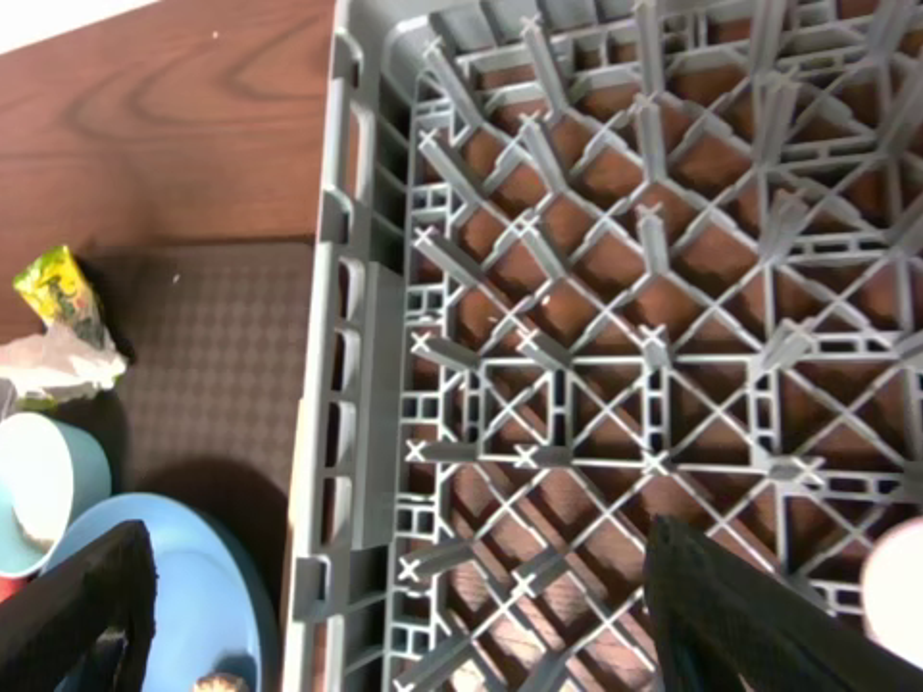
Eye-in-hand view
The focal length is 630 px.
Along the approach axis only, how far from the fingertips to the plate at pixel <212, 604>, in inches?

About 9.4in

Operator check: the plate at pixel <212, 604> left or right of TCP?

Left

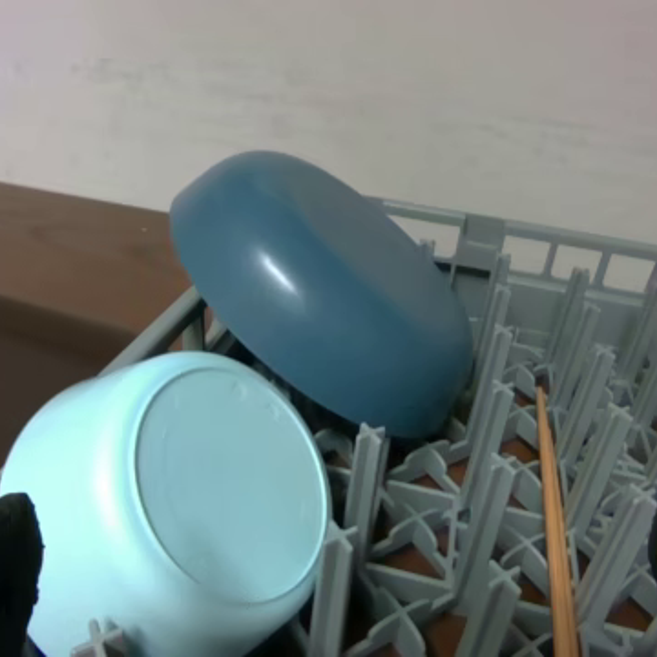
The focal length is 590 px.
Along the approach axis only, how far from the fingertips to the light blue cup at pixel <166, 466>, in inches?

About 3.0in

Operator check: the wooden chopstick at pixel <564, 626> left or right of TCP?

Right

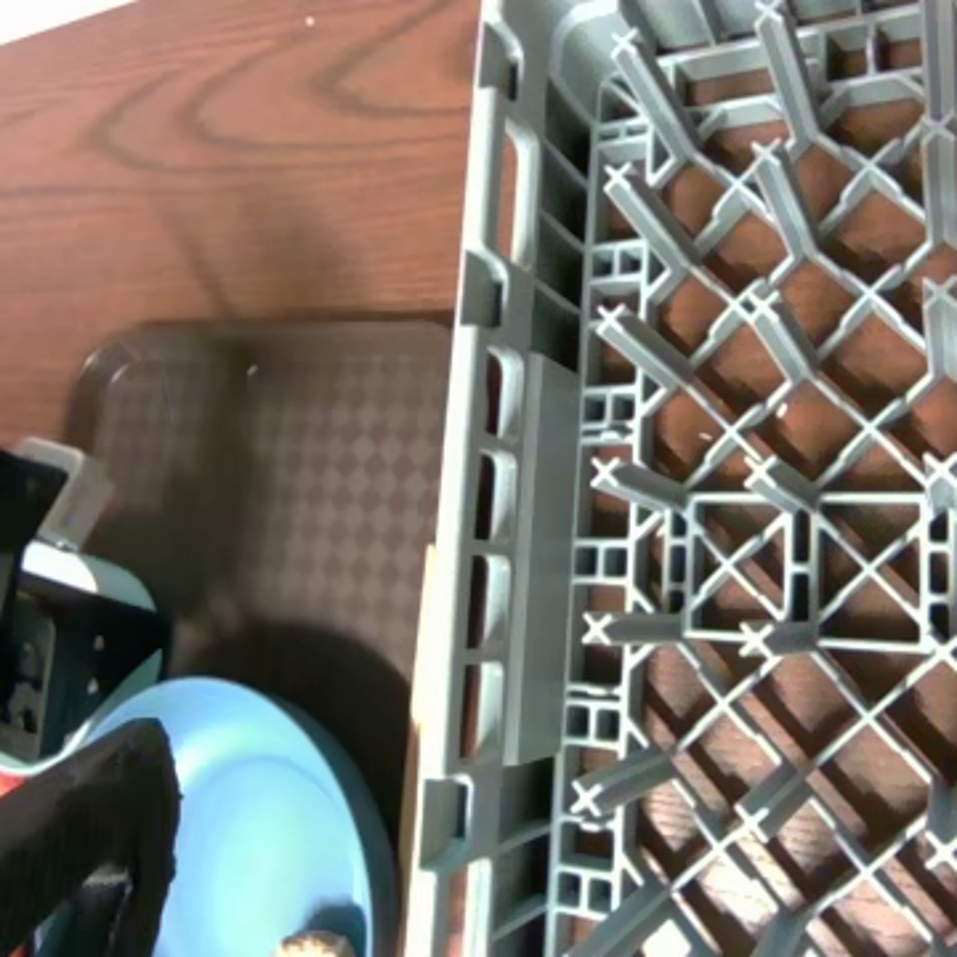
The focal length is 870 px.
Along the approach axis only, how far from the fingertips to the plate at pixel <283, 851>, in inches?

About 9.1in

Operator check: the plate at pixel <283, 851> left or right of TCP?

Left

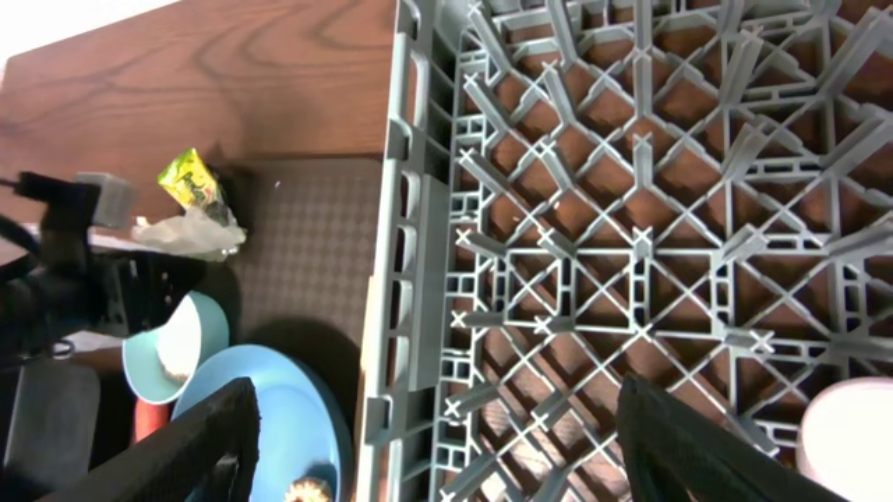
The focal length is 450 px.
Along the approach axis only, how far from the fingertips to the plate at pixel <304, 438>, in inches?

About 9.2in

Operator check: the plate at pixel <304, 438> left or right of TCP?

Left

